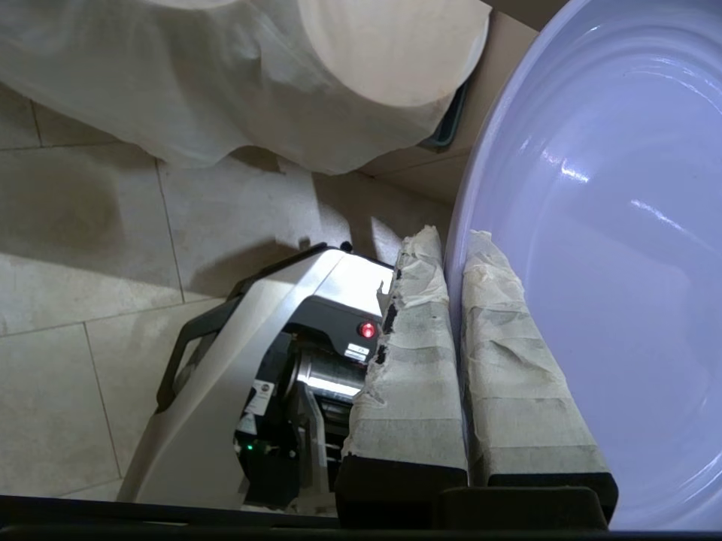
Looking through the camera, the plate at 678,263 is about 17 centimeters away.
In this image, the depth of the surface at 140,288 is roughly 99 centimeters.
Between the surface at 217,290 and the surface at 77,32, the greater distance from the camera belongs to the surface at 217,290.
The depth of the wrinkled white cloth at 228,91 is 63 centimeters.
The distance of the plate at 678,263 from the wrinkled white cloth at 228,91 is about 58 centimeters.
The segment joining the surface at 217,290 and the surface at 77,32 has a length of 57 centimeters.
The camera sees the surface at 385,96 at a depth of 60 centimeters.
